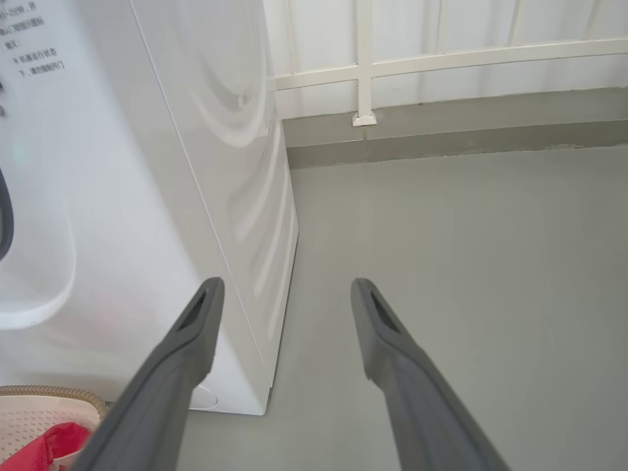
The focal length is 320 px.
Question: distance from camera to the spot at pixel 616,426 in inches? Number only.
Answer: 16.2

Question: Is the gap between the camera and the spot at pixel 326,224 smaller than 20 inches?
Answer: No.

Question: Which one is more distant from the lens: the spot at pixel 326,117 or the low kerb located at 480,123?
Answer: spot at pixel 326,117

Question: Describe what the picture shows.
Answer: A two-fingered gripper is held over a plain grey floor beside a white appliance, with a basket holding something red at the lower left and a pale railing on a low ledge in the background.

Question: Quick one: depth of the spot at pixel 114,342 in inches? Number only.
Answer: 12.8

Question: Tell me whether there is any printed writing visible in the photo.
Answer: Yes, there is some printed writing at the top left.

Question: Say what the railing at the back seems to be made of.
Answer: It seems to be made of painted metal.

